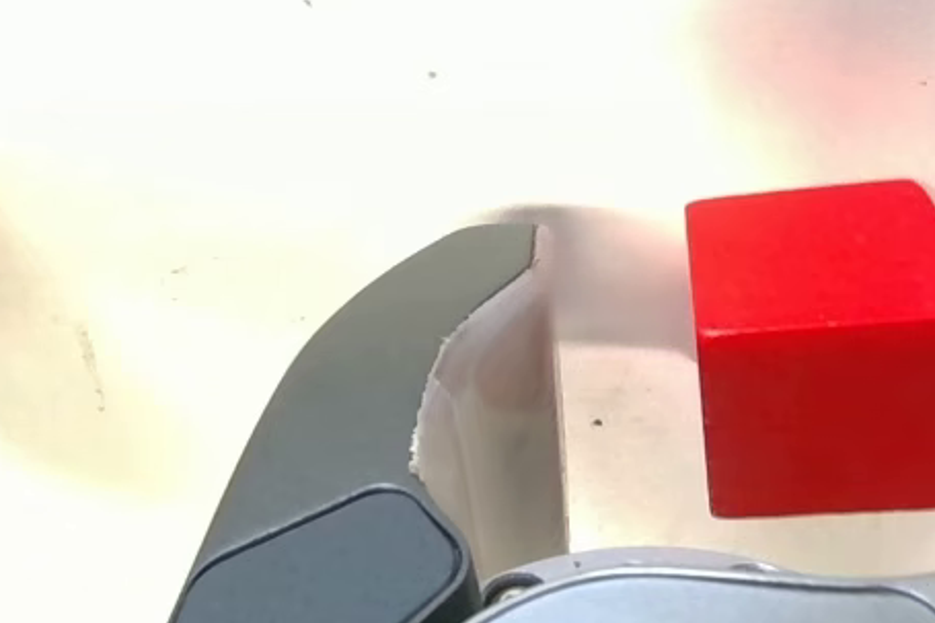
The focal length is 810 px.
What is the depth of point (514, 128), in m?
0.140
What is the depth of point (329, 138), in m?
0.145
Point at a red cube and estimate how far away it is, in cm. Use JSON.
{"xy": [843, 311], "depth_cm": 10.9}
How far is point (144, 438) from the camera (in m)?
0.197
